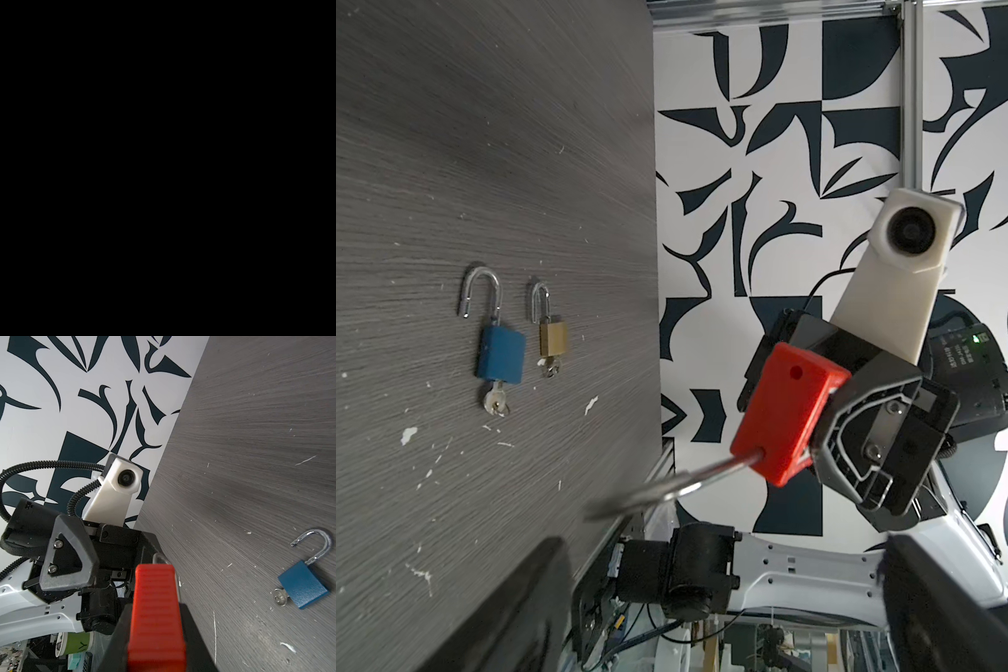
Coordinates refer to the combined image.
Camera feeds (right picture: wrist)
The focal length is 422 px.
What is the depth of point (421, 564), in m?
0.244
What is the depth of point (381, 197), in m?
0.219
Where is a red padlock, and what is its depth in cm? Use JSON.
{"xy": [790, 409], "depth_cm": 13.0}
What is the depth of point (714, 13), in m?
0.743
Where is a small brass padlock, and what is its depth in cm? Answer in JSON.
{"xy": [552, 337], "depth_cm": 37.4}
